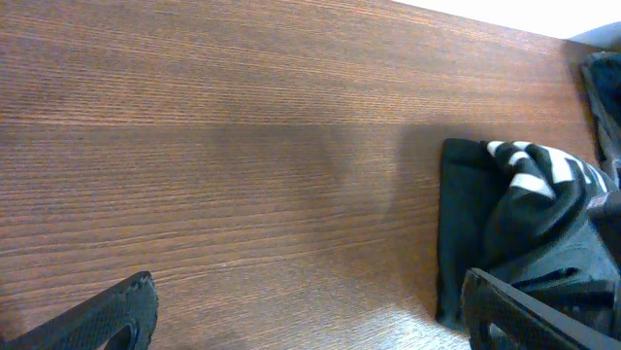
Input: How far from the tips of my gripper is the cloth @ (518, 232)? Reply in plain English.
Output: Measured at the fingertips, my distance to the cloth @ (518, 232) is 23.4 centimetres.
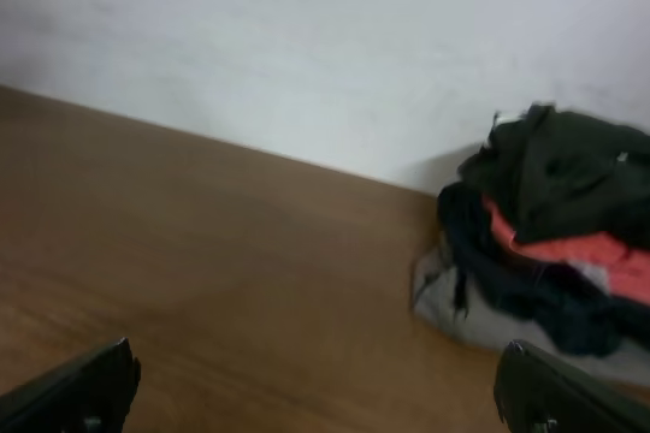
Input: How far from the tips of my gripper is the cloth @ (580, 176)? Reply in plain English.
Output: Measured at the fingertips, my distance to the cloth @ (580, 176) is 34.3 centimetres.
